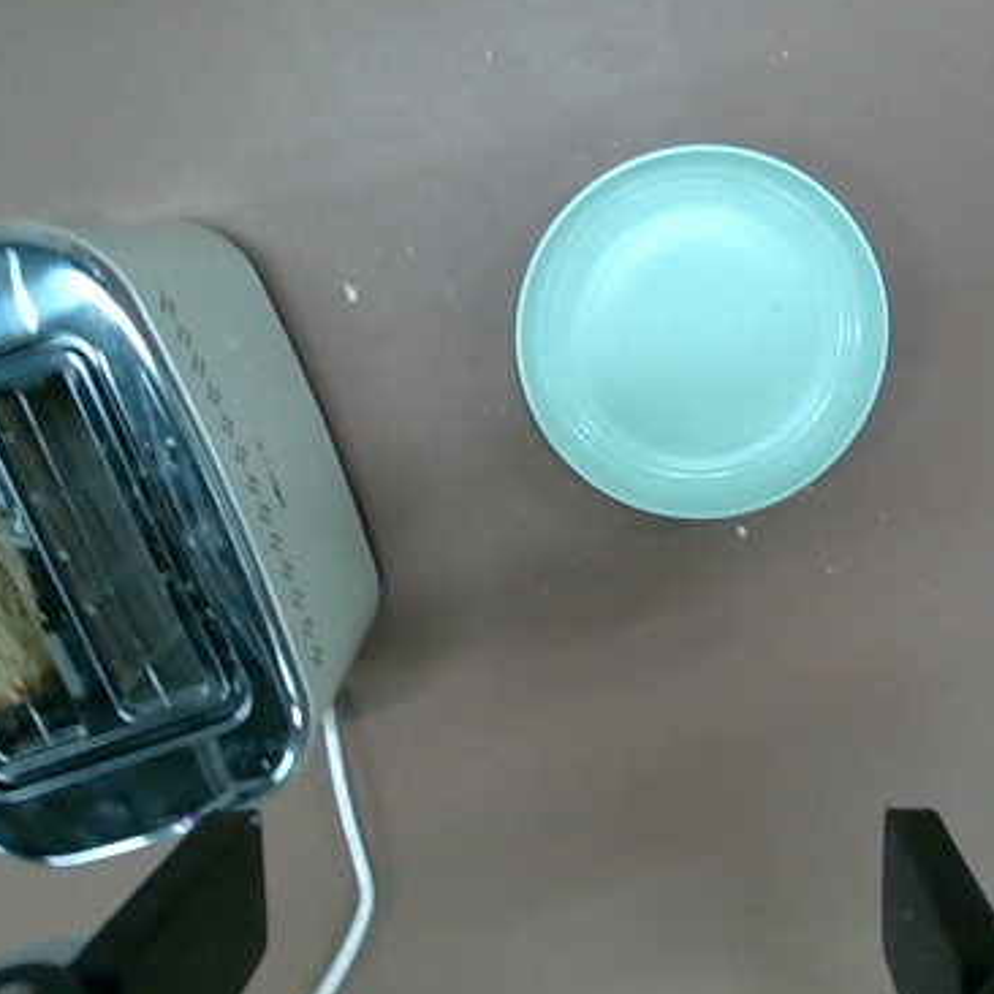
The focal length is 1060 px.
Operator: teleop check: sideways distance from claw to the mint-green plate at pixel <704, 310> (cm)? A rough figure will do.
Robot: 4 centimeters right
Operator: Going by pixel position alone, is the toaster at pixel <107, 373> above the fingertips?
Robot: yes
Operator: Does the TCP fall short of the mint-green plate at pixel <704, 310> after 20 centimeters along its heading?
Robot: yes
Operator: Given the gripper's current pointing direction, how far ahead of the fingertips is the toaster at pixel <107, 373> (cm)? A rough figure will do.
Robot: roughly 23 centimeters
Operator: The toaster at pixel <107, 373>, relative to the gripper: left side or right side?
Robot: left
